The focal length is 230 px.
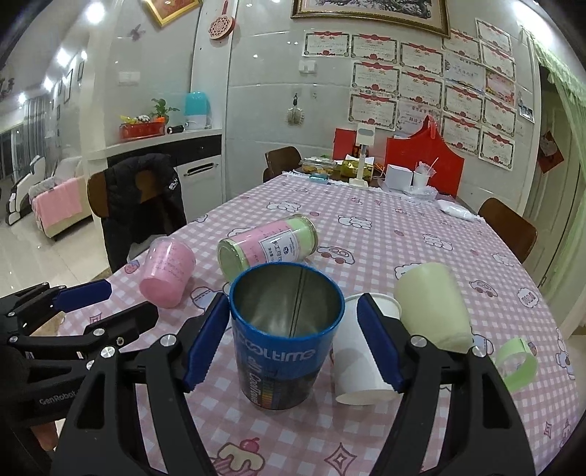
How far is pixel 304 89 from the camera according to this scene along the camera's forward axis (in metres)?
1.120

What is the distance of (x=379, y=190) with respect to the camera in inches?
29.73

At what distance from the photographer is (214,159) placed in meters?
1.411

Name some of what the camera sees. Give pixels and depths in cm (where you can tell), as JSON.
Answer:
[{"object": "blue cup", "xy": [285, 333]}, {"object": "white cup", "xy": [360, 369], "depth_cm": 14.0}, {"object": "table", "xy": [421, 234], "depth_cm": 47.1}, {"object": "jar", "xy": [267, 245], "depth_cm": 27.3}]

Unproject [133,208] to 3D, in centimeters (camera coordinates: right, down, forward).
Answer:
(-64.7, -12.7, 75.7)

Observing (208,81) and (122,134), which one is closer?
(122,134)

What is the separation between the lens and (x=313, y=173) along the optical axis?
804mm

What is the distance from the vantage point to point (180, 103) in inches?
50.60

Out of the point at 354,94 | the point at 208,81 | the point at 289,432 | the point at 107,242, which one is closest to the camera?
the point at 289,432

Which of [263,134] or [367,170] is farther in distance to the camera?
[263,134]

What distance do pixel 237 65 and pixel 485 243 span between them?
1.643 metres

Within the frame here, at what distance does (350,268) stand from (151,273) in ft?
0.912

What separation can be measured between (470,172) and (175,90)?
1981 mm

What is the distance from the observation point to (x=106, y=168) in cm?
70.0

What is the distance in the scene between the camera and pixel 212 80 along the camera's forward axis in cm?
123.3

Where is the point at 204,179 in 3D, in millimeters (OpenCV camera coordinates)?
(-570, -389, 1380)

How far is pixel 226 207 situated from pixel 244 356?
42.7 cm

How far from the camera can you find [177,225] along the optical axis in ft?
3.317
